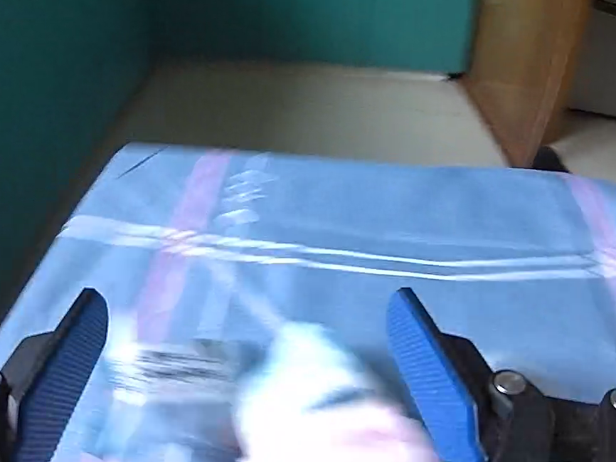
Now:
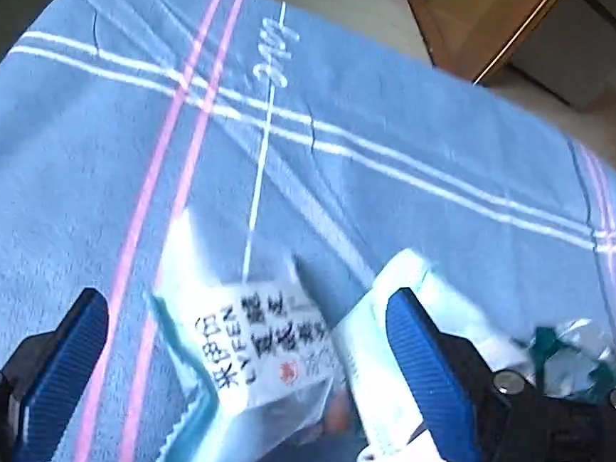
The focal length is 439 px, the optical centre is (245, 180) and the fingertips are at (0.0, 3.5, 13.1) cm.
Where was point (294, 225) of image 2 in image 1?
[238, 323]
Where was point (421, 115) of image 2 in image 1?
[378, 211]
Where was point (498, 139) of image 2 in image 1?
[466, 206]
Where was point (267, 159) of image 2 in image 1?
[230, 279]
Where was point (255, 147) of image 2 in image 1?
[219, 273]
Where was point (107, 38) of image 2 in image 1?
[123, 212]
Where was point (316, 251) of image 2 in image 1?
[259, 336]
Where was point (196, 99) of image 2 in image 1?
[179, 247]
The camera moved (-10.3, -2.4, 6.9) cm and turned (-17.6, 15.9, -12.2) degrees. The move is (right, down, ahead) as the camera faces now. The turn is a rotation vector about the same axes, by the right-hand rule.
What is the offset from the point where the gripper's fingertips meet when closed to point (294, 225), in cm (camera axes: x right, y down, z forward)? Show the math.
Match in image 1: (238, 323)
Lens distortion: small
Corrected for the turn = (238, 323) rotated by (17.6, -15.9, 12.2) degrees = (99, 169)
Parallax in x = 99 - 294 = -195 px
Pixels from centre = 99 - 245 = -146 px
Depth = (focal length · move right - pixels from centre · move ahead) / parallax = (439 · (-10.3) - (-146) · 6.9) / (-195) = (-4521.7 - (-1007.4)) / (-195) = -3514.3 / (-195) = 18.0 cm
Right of the camera = (x - centre x) · depth / focal length = (294 - 245) · 18.0 / 439 = 2.0 cm
Down from the camera = (y - centre y) · depth / focal length = (225 - 180) · 18.0 / 439 = 1.8 cm
Offset = (right, down, depth) - fingertips = (2.0, 1.8, 18.0) - (0.0, 3.5, 13.1) = (2.0, -1.7, 4.9) cm
Between the fingers? no
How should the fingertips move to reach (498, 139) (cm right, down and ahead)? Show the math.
Match in image 1: (466, 206)
Lens distortion: too large to triangulate
Depth by eye ≈ 29.0 cm
Right of the camera ≈ 19.1 cm
Down from the camera ≈ -3.1 cm
Offset = (right, down, depth) - fingertips = (19.1, -3.1, 29.0) - (0.0, 3.5, 13.1) = (19.1, -6.6, 15.9) cm
Between the fingers? no
